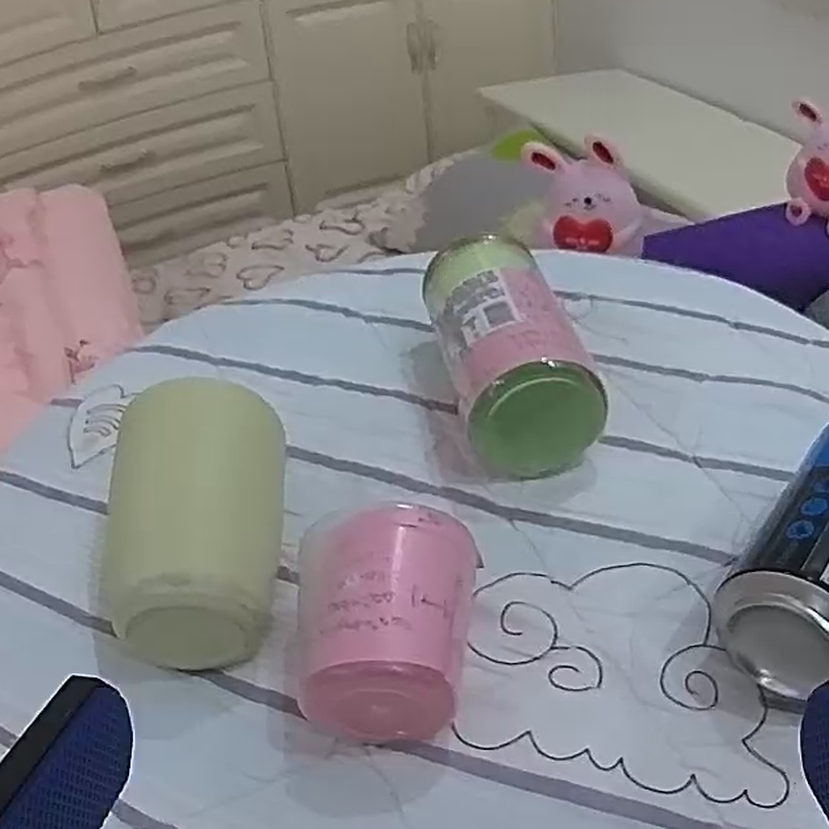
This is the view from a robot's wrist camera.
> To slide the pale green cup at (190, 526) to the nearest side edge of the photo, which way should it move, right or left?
left
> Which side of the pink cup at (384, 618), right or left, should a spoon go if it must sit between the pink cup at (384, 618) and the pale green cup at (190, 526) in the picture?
left
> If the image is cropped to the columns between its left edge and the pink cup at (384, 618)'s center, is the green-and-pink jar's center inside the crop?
no
